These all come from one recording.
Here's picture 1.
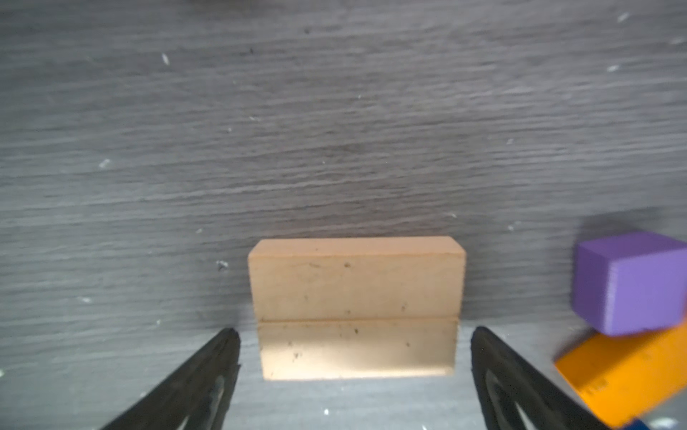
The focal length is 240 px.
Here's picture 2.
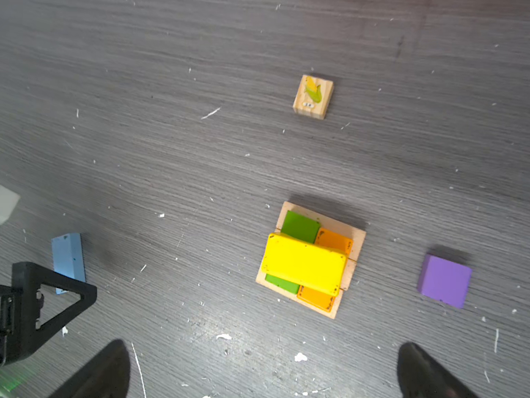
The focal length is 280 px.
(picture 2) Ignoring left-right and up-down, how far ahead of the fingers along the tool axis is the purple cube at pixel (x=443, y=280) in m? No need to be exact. about 0.10m
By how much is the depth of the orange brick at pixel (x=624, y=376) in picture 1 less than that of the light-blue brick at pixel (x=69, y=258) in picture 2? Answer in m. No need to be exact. 0.23m
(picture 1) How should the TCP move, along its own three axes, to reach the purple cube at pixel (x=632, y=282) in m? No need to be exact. right 0.10m; up 0.03m; forward 0.00m
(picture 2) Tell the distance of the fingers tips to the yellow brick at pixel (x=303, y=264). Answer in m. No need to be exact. about 0.12m
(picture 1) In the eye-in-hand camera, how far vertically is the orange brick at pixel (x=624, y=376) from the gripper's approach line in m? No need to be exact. down 0.01m
